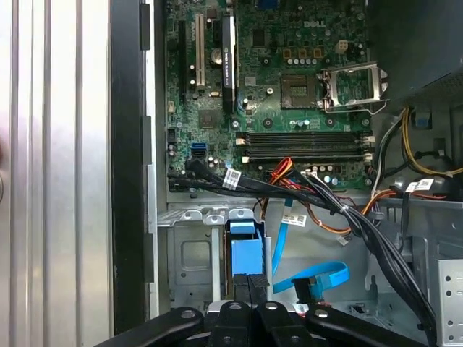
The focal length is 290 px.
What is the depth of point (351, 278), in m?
0.35
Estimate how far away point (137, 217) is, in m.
0.18
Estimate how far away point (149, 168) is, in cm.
18.6
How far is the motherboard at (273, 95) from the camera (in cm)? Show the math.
Physical span ~ 23.7 cm
Endpoints: (166, 95), (371, 95)
Span in the image = 371 - 166 = 205 px
Distance from the camera = focal length * physical span / span in the image = 290 * 23.7 / 205 = 33.5 cm
